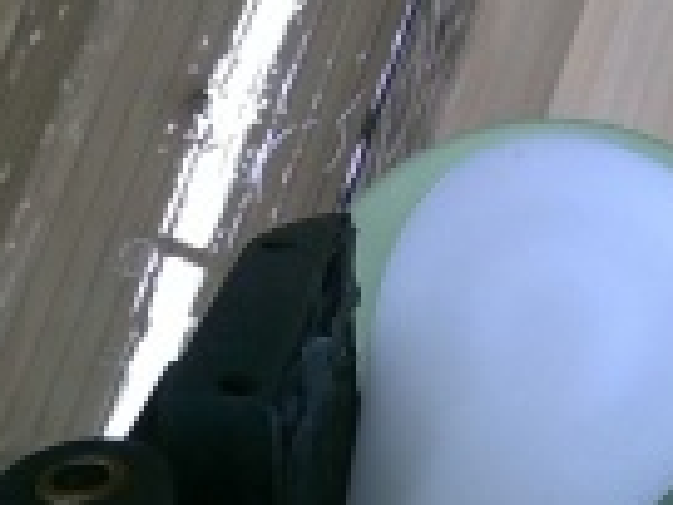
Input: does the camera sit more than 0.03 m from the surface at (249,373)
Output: yes
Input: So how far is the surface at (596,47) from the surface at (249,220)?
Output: 0.126 m
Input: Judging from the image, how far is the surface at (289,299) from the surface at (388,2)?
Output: 0.285 m
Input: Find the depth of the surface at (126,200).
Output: 0.365 m
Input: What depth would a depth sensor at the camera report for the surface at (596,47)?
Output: 0.341 m
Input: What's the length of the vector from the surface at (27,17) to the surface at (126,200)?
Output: 0.075 m
